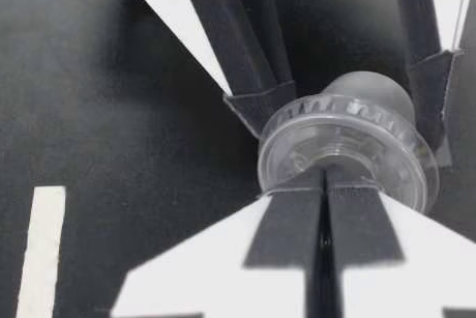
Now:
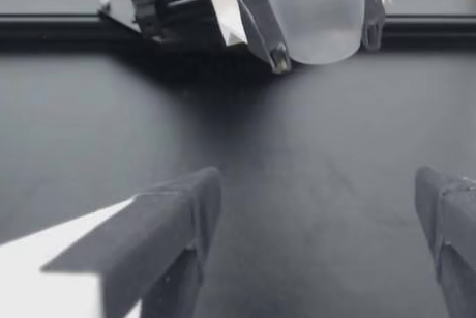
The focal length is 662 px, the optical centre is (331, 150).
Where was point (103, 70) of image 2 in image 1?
out of view
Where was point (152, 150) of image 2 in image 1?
out of view
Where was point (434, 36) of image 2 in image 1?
out of view
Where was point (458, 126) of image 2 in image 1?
out of view
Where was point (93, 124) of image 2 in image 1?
out of view
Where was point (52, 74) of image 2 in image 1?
out of view
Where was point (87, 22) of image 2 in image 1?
out of view
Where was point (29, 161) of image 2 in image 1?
out of view
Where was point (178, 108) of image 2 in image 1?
out of view
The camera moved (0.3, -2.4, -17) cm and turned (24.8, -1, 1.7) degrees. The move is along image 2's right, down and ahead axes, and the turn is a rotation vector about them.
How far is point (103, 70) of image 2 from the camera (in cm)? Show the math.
Same point in image 1: out of view, so can't triangulate
Estimated depth ≈ 54.1 cm
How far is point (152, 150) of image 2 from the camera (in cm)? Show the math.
Same point in image 1: out of view, so can't triangulate
Estimated depth ≈ 46.3 cm
